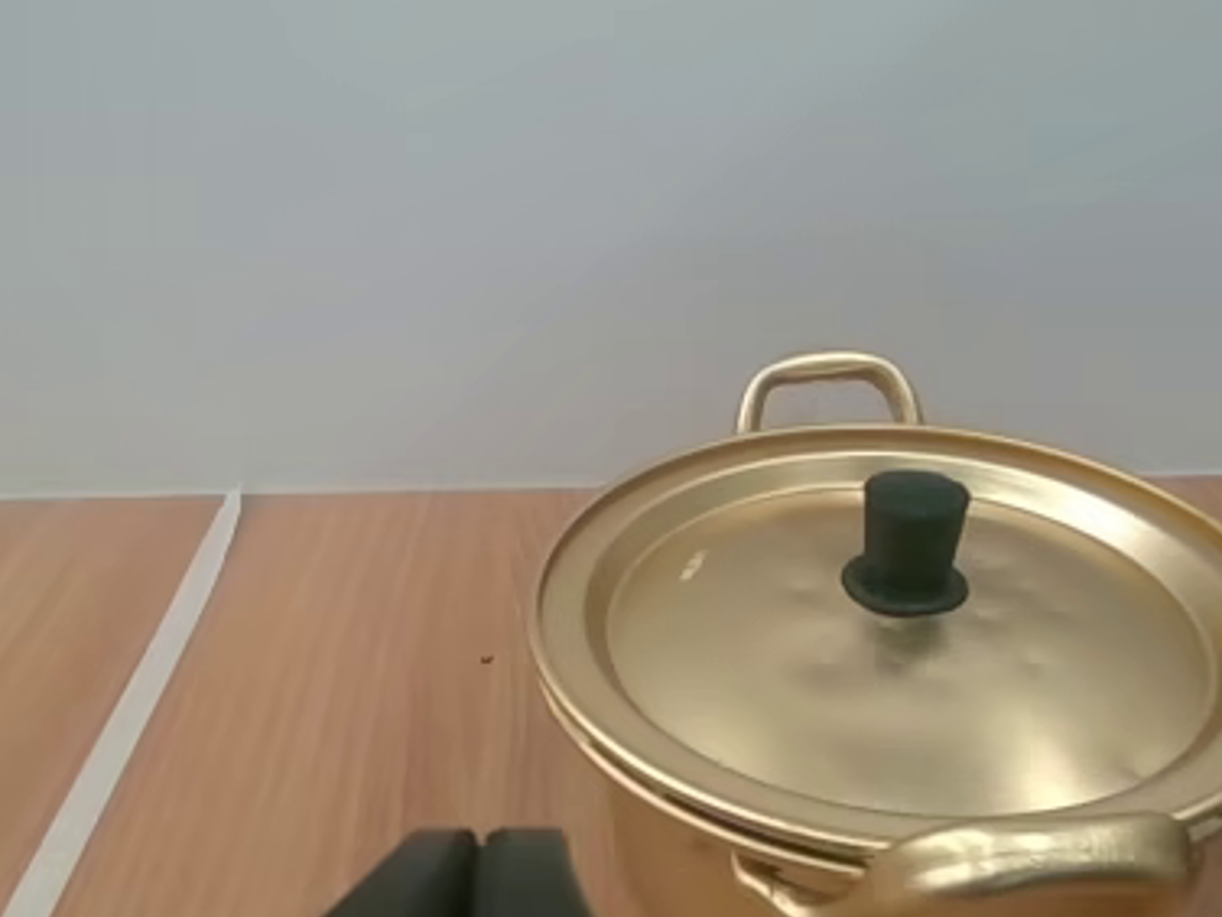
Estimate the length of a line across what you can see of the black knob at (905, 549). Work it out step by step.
Physical size ≈ 3.2 cm
Endpoints: (903, 616), (909, 470)
Size in pixels = √((909 − 903)² + (616 − 470)²) = 146 px
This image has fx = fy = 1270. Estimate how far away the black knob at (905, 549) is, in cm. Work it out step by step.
Depth = focal length × physical size / size in pixels = 1270 × 3.2 / 146 = 27.8 cm
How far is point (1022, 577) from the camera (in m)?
0.292
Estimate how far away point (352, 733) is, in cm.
37.1
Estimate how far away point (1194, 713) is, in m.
0.257
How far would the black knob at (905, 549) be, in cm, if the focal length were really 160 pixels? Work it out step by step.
Depth = focal length × physical size / size in pixels = 160 × 3.2 / 146 = 3.5 cm
